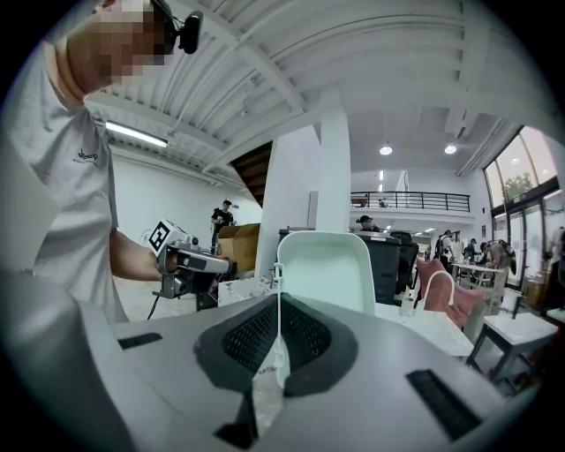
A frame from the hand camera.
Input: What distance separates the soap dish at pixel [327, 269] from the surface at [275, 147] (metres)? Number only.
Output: 1.91
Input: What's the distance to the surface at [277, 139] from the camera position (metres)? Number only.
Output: 1.69
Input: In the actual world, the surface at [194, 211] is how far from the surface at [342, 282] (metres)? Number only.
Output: 3.84
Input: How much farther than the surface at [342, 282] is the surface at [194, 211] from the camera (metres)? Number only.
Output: 2.98
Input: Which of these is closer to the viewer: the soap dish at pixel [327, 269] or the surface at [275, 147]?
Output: soap dish at pixel [327, 269]
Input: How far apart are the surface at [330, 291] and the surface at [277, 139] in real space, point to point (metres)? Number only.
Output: 2.04
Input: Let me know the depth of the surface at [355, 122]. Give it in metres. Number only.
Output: 3.13
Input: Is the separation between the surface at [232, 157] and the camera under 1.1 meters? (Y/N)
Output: N
